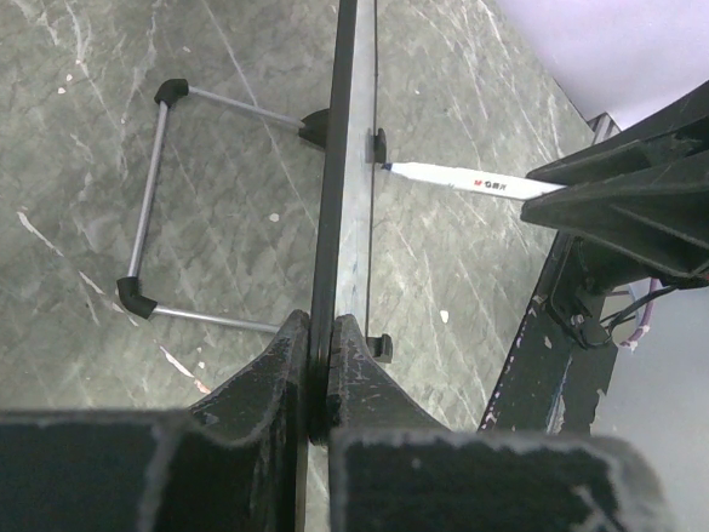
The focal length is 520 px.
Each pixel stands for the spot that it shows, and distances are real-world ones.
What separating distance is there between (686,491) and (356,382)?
2.017 ft

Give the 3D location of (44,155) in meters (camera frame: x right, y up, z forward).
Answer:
(-0.168, 0.060, 0.278)

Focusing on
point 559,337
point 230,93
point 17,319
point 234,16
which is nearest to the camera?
point 17,319

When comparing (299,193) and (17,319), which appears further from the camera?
(299,193)

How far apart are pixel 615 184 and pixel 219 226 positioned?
222 mm

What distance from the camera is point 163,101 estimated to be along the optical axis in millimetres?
328

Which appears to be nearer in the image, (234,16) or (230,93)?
(230,93)

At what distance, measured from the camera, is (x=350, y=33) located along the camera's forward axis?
155 millimetres

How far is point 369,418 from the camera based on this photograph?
0.078 m

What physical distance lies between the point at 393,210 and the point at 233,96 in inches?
5.93

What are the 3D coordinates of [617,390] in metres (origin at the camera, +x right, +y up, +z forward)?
(0.265, -0.126, 0.529)

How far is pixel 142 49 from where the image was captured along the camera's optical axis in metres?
0.333

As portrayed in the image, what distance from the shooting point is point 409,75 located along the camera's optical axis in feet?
1.620

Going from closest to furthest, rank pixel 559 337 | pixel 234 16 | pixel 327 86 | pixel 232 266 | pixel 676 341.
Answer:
pixel 232 266 < pixel 234 16 < pixel 327 86 < pixel 559 337 < pixel 676 341

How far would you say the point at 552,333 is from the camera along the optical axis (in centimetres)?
49.3

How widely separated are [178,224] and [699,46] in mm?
653

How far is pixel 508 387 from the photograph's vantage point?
43.7 centimetres

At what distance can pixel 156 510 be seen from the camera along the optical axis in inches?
1.28

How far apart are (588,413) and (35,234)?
1.524 ft

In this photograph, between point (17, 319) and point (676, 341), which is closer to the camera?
point (17, 319)

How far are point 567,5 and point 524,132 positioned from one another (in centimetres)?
20.5

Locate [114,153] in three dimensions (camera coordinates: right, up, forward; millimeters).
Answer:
(-140, 66, 301)

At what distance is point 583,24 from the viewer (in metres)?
0.662
